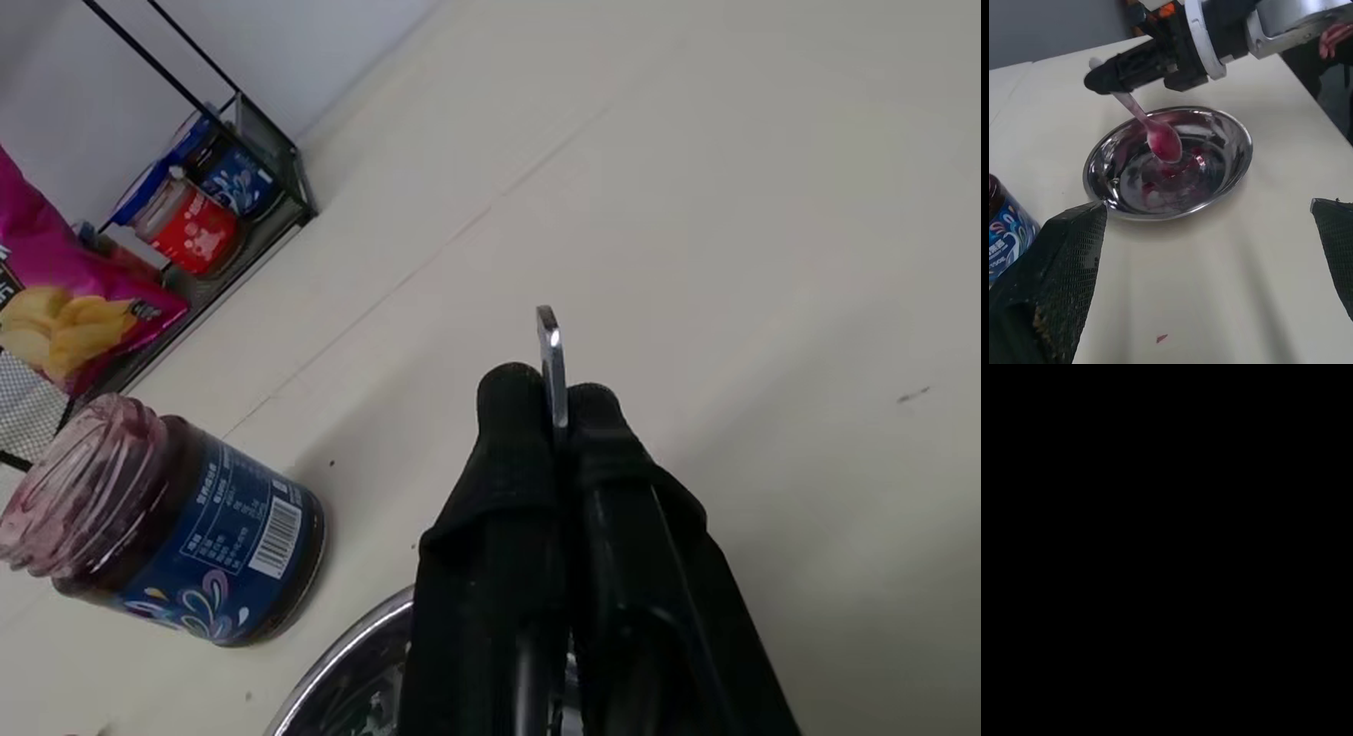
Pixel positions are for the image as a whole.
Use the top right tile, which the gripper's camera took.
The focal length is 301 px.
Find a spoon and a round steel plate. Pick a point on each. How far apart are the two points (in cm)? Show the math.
Spoon: at (1161, 140), depth ≈ 24.2 cm
Round steel plate: at (1239, 143), depth ≈ 23.6 cm
Offset across the image ≈ 6.2 cm
Depth offset = 24.2 - 23.6 = 0.6 cm
Total distance = √(offset across the image² + depth offset²) = √(6.2² + 0.6²) = 6.2 cm
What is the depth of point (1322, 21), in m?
0.197
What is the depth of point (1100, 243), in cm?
9.7
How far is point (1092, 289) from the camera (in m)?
0.086
